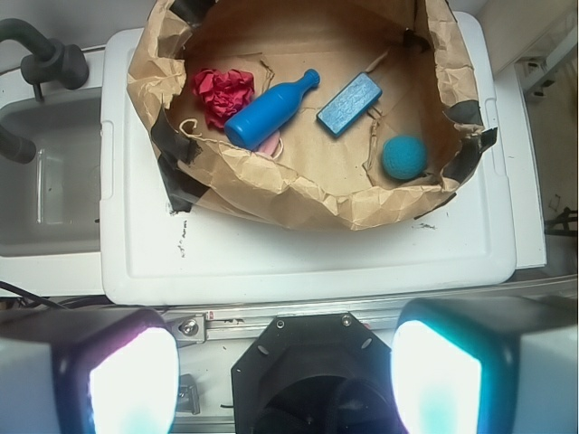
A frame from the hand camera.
Input: Estimate the camera's range to the blue block near column 350, row 103. In cm, please. Leave out the unit.
Output: 28.3
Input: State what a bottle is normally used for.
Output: A bottle is normally used for holding liquids.
Input: I'd like the distance from the camera to the bottle near column 270, row 110. In cm, please. Leave out the unit.
Output: 27.1
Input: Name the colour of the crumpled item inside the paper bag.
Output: The crumpled item is red.
Input: How distant is pixel column 385, row 82 from the blue block near column 350, row 103 in cm? Leave out the unit.
Output: 5.0
Input: The bottle near column 270, row 110 and the ball near column 403, row 156: distance in cm? Leave out the unit.
Output: 12.8
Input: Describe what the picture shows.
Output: An open brown paper bag holding a blue bottle, a blue block, a blue ball and a crumpled red item sits on a white plastic surface, with a grey basin to the left and a gripper's glowing fingers at the bottom.
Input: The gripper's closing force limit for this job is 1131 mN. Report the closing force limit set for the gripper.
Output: The closing force limit is 1131 mN.
